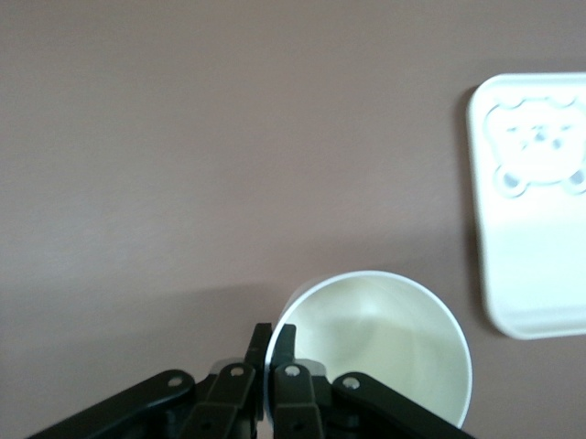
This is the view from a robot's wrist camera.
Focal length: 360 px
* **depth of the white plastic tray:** 0.310 meters
